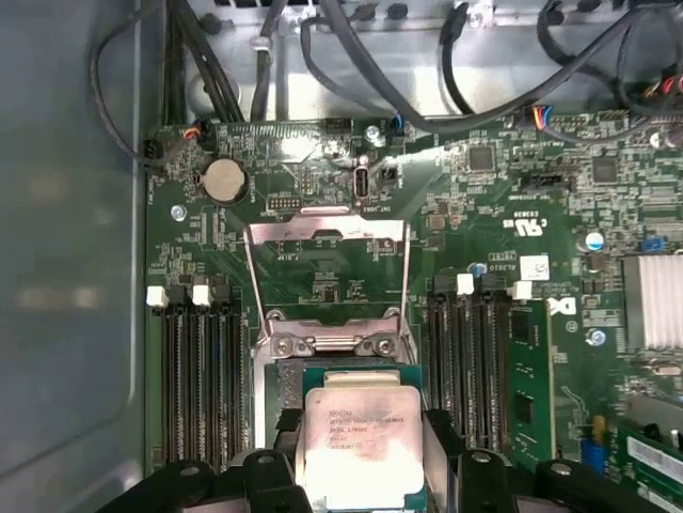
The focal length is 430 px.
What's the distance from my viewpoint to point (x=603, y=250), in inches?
7.8 in.
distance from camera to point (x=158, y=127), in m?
0.208 m.
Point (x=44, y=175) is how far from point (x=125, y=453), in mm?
122 mm.
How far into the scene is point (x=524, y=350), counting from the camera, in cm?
17.5 cm.
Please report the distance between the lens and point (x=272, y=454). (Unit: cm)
11.1 cm.
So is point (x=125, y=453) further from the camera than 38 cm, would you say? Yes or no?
No.
